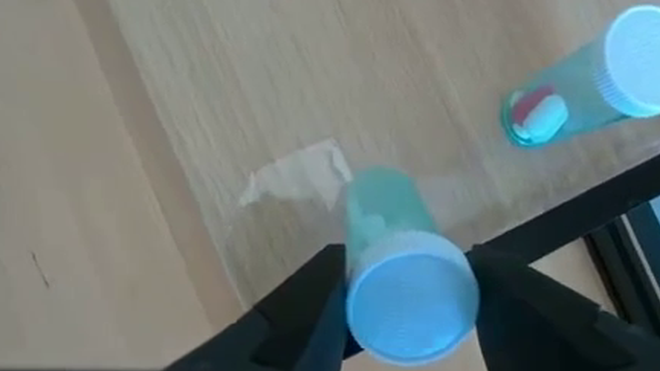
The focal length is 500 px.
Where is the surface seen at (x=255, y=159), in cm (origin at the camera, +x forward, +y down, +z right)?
(16.6, -0.9, -2.4)

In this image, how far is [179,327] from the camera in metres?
0.30

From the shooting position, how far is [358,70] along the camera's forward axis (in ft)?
0.57

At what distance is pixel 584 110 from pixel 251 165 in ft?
0.34

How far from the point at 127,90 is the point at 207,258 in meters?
0.11

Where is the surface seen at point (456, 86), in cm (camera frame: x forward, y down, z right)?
(17.6, -3.6, 4.6)

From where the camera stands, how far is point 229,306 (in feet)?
1.00

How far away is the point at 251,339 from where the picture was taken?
2.53 inches

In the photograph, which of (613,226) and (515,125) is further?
(613,226)

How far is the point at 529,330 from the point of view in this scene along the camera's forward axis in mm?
73

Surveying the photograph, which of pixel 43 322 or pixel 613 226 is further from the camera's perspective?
pixel 613 226

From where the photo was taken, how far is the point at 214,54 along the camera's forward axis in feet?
0.55

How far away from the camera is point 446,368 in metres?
0.31

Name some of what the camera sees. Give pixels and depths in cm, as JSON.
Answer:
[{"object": "pale green bottle", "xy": [405, 298], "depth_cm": 9.4}]

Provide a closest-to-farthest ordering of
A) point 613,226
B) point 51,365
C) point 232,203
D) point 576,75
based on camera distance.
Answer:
point 576,75
point 232,203
point 51,365
point 613,226

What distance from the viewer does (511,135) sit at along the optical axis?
174 mm

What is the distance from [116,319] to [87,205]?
7.0cm

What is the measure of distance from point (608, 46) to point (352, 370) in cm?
24.9
